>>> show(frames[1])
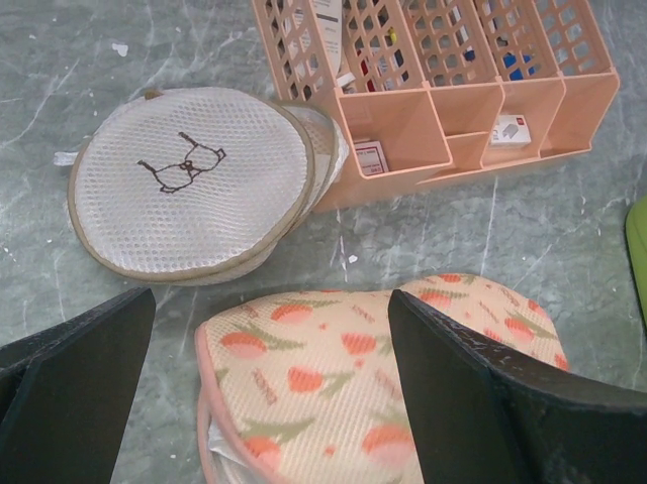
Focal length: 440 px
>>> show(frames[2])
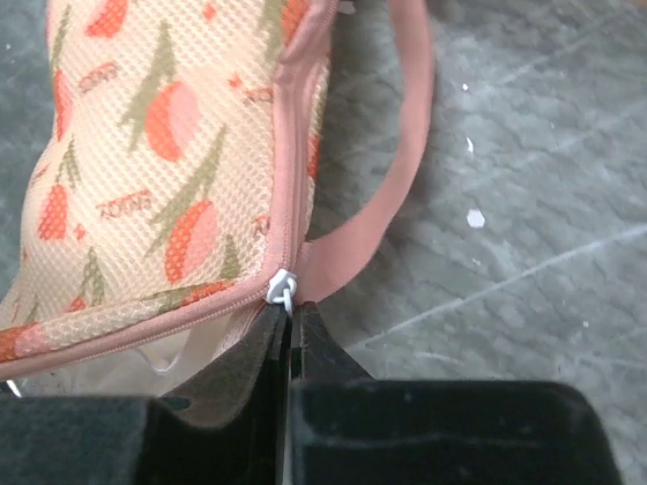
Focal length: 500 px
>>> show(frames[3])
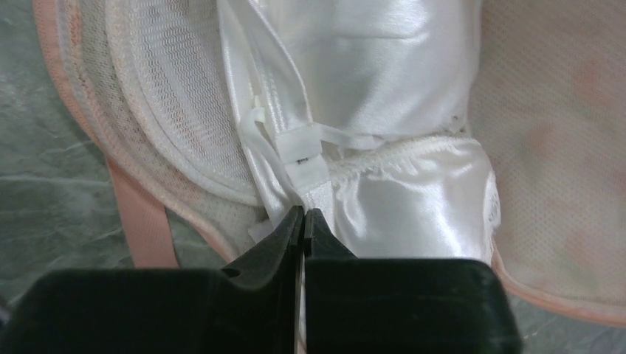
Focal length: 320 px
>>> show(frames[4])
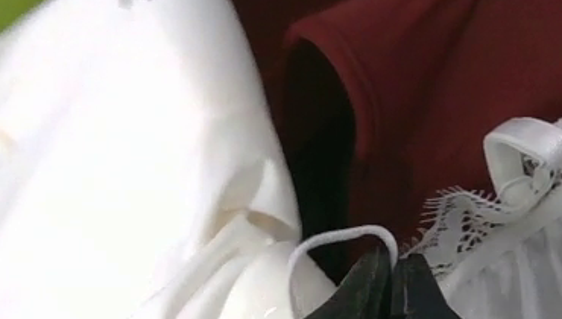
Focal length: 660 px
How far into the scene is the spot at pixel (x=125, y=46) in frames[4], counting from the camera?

0.159 meters

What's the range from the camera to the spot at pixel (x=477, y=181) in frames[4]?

0.144 meters

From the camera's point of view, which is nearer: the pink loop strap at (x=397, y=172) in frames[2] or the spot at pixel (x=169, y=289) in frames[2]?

The spot at pixel (x=169, y=289) in frames[2]

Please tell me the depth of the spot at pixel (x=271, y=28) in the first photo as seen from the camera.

0.383 meters

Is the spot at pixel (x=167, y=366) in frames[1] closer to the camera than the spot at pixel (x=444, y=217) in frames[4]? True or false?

False

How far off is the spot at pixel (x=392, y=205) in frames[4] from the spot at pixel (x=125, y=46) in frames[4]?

0.070 meters

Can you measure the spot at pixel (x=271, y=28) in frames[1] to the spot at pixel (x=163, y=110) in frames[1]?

0.141 meters

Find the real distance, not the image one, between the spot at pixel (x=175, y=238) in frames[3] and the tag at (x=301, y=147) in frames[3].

0.081 meters

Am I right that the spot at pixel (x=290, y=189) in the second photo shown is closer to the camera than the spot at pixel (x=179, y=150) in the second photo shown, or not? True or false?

True

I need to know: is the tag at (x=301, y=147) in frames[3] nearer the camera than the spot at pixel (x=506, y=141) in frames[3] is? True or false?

True

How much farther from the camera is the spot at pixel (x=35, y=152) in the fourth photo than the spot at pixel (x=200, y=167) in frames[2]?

0.025 meters

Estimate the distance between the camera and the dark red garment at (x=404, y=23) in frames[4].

0.145 meters

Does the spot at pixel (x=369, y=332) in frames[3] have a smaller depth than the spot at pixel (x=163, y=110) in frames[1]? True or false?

True

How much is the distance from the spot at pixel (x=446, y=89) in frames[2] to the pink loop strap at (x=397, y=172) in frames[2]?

0.041 meters

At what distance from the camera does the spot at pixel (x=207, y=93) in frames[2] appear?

0.170 meters

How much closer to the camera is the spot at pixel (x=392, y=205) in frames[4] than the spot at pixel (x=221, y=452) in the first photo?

0.114 meters

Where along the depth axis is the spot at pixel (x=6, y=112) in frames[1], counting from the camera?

0.296 meters

